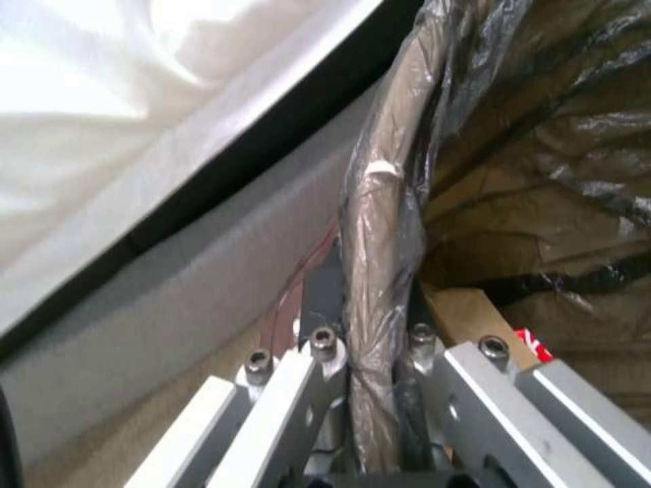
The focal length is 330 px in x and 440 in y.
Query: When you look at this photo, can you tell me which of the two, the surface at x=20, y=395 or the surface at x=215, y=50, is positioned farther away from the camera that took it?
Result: surface at x=20, y=395
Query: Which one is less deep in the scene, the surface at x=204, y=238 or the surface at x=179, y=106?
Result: surface at x=179, y=106
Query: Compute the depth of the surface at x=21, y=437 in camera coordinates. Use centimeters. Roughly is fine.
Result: 42
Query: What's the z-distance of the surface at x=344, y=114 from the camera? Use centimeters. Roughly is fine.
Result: 49
